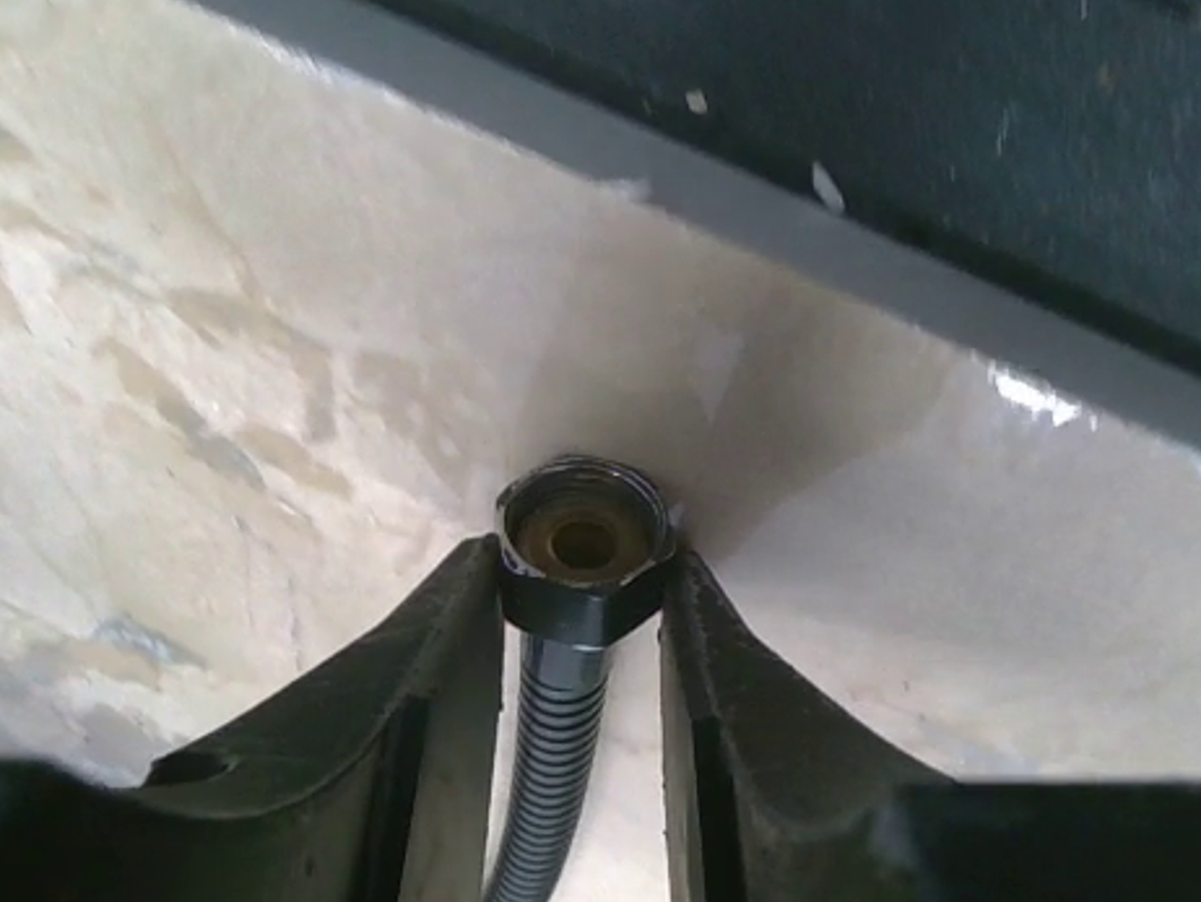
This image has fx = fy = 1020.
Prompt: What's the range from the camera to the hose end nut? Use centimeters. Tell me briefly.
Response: Around 13.9 centimeters.

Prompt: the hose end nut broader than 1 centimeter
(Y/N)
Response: Y

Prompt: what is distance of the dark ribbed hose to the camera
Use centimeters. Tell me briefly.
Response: Somewhere near 15.1 centimeters.

